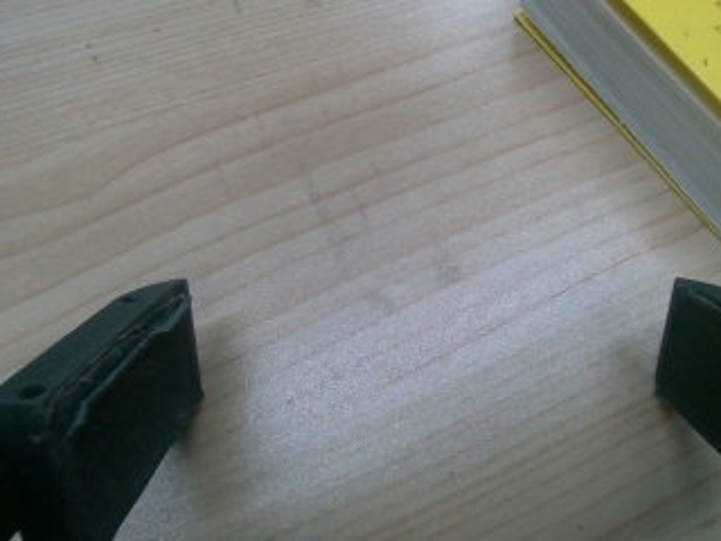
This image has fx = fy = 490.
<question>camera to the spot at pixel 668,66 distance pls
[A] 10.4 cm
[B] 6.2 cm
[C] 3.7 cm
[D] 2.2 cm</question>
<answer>[A] 10.4 cm</answer>
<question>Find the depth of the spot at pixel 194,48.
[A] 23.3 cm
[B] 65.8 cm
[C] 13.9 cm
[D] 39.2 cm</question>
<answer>[C] 13.9 cm</answer>
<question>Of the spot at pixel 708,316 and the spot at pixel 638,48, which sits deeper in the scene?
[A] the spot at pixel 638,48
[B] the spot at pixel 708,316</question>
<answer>[A] the spot at pixel 638,48</answer>
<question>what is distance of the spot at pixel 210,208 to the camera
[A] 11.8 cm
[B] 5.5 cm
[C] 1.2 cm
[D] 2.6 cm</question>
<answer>[A] 11.8 cm</answer>
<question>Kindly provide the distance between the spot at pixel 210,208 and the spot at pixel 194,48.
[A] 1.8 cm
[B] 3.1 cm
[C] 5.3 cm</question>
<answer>[C] 5.3 cm</answer>
